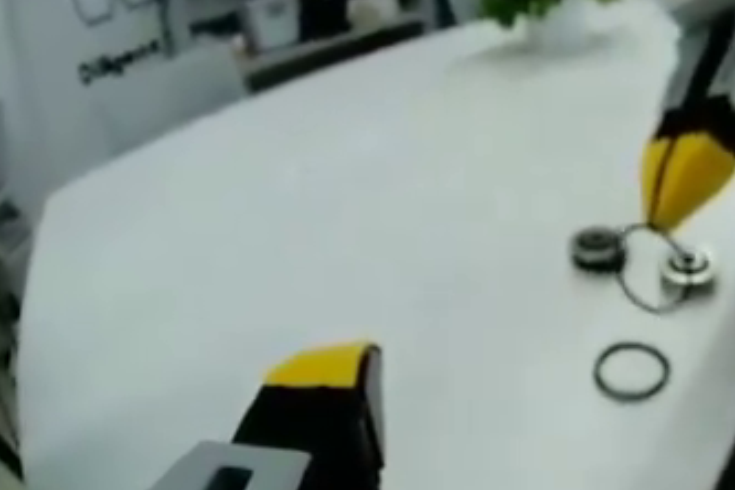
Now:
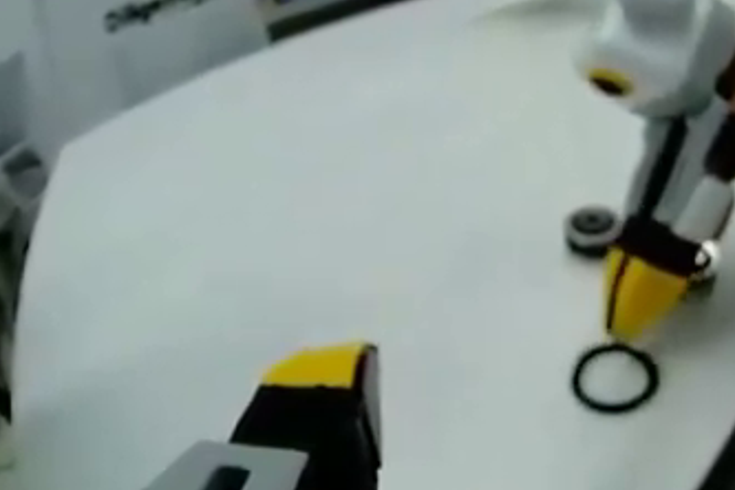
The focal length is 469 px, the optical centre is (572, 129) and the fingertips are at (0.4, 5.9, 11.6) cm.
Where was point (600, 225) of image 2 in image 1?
[606, 241]
